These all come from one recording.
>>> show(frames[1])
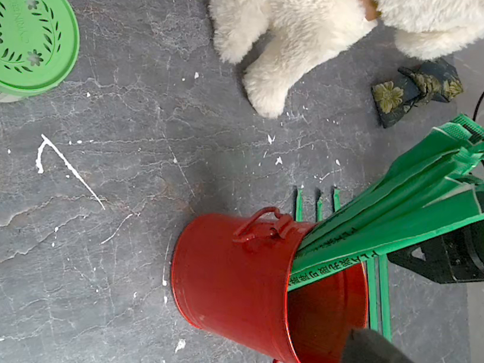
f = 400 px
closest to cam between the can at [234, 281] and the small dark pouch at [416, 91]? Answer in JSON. {"answer": "can"}
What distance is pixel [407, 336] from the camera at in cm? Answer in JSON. {"answer_cm": 62.7}
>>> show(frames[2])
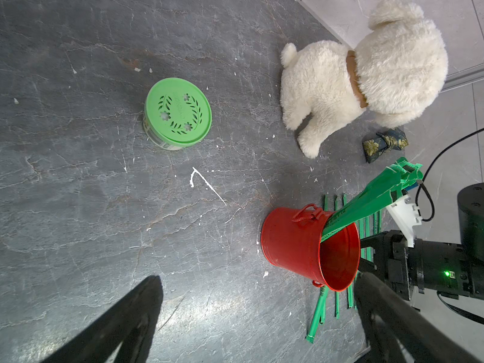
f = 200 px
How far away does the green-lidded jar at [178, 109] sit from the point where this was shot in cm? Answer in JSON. {"answer_cm": 21.8}
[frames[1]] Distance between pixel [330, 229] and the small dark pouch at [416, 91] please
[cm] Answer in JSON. {"answer_cm": 42.7}
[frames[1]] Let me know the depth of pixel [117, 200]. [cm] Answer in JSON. {"answer_cm": 29.3}
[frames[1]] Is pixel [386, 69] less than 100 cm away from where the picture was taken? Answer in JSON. {"answer": true}
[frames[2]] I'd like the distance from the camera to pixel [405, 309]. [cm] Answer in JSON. {"answer_cm": 6.6}
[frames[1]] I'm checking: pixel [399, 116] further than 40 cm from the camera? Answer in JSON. {"answer": true}
